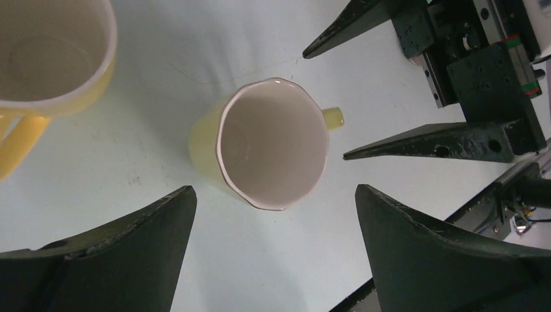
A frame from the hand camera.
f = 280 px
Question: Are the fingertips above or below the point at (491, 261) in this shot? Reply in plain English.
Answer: In the shot, the fingertips are above the point at (491, 261).

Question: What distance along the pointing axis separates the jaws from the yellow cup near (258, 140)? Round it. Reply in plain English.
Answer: For the fingertips to be even with the yellow cup near (258, 140), the arm must advance 10 cm.

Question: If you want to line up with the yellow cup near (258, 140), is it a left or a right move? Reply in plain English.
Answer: To reach the yellow cup near (258, 140), the hand has to go left.

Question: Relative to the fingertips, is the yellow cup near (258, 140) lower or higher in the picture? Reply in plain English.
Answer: The yellow cup near (258, 140) is higher in the picture.

